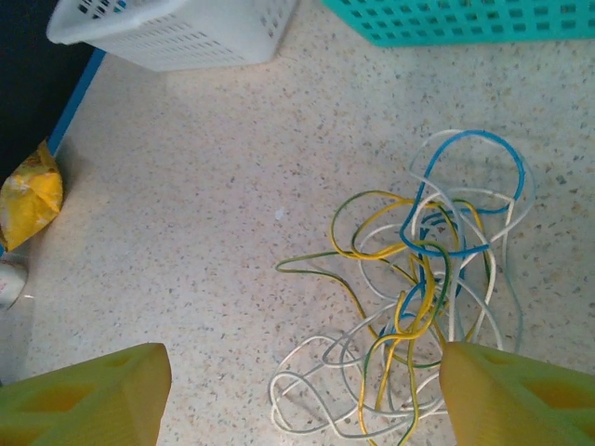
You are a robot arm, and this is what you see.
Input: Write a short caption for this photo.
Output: Tangled wires on a speckled surface
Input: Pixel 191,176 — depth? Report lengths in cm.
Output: 33.4 centimeters
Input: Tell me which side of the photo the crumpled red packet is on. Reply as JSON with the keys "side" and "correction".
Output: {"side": "left", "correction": "The crumpled packet is yellow, not red."}
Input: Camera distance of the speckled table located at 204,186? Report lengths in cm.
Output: 31.9 centimeters
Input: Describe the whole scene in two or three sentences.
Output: A loose tangle of blue, yellow, green and white or grey wires lies on a pale speckled surface. A white basket and a teal basket are partly visible at the top, and a crumpled yellow packet sits at the left edge. Two greenish-yellow gripper fingers reach in from the bottom corners.
